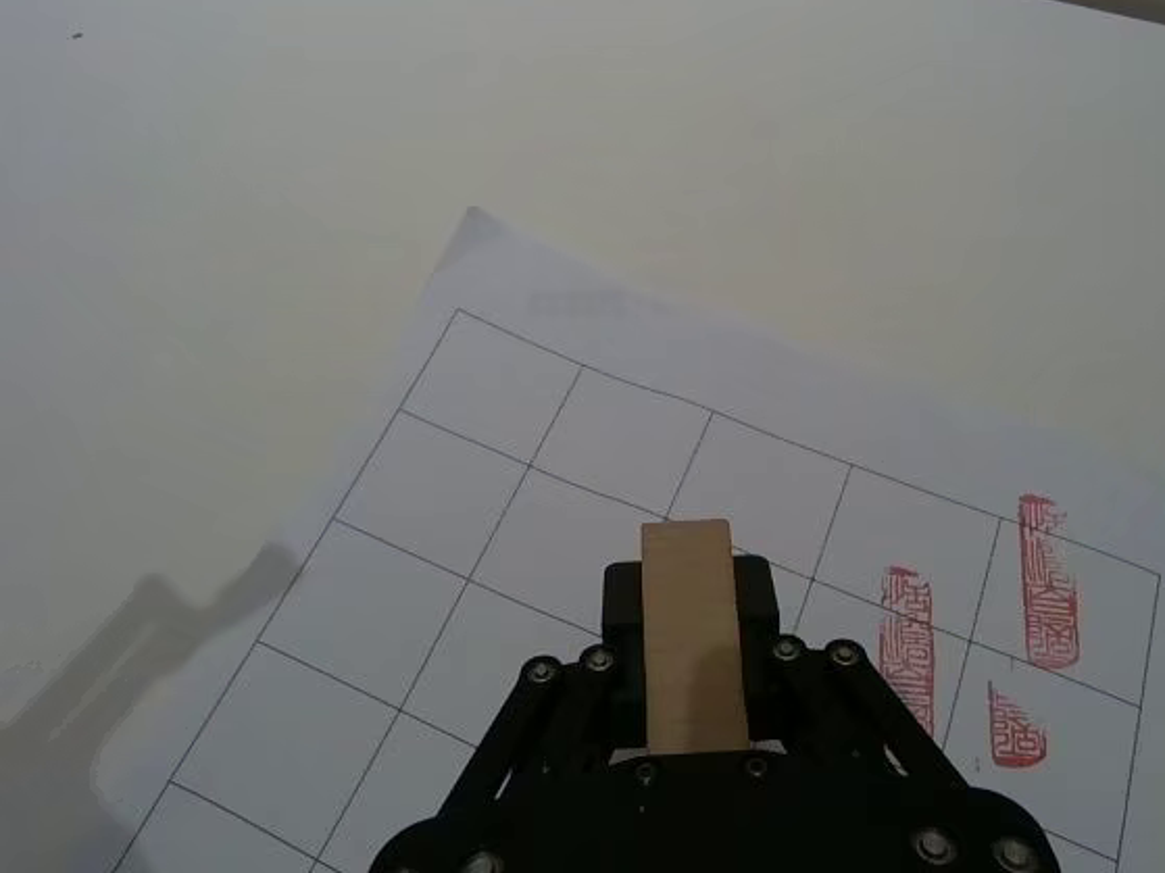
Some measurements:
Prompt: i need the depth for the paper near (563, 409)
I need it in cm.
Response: 22.8 centimetres.

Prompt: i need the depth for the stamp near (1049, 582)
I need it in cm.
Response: 20.5 centimetres.

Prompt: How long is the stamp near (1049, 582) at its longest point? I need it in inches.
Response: 1.6 inches.

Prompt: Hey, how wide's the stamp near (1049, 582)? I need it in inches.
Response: 0.5 inches.

